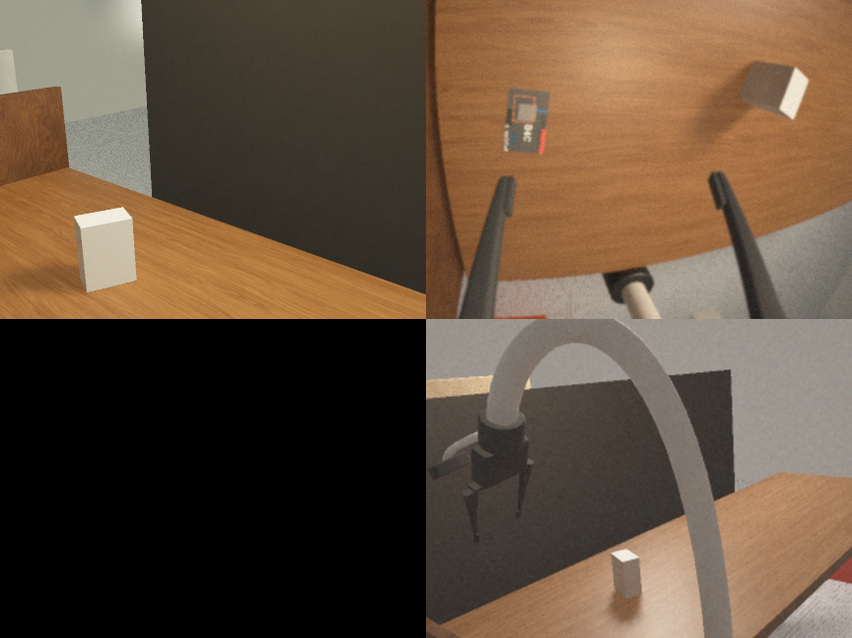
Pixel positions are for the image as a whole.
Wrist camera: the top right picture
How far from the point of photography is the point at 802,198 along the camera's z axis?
0.68 metres

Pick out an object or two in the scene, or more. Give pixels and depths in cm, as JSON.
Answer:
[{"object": "box", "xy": [774, 87], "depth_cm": 40.7}, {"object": "card", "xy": [525, 121], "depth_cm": 35.5}]

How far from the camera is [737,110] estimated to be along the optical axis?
0.48 metres

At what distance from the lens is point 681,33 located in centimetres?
39.2

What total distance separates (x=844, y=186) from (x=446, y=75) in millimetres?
1036

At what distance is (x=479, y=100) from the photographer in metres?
0.32

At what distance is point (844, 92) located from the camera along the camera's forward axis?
0.61 meters

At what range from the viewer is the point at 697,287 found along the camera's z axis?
219.5 centimetres

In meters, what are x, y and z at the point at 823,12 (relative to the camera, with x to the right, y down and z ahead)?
(0.420, -0.301, 0.494)

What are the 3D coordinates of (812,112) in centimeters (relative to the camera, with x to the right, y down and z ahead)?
(39.7, -9.3, 57.4)

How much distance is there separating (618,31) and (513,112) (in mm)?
177

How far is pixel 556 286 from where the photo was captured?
65.61 inches

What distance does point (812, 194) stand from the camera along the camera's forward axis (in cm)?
69.2
